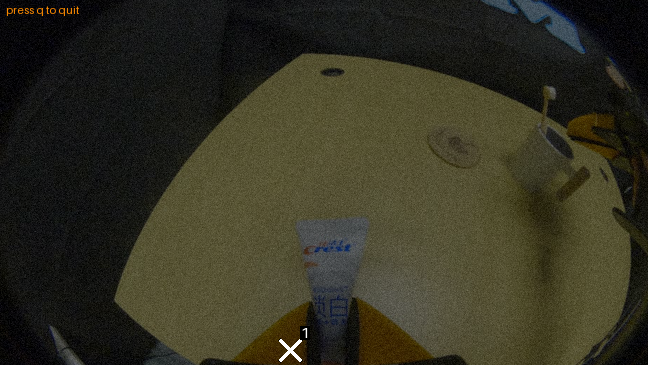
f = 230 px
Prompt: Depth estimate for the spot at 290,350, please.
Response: The spot at 290,350 sits about 7.1 cm away.

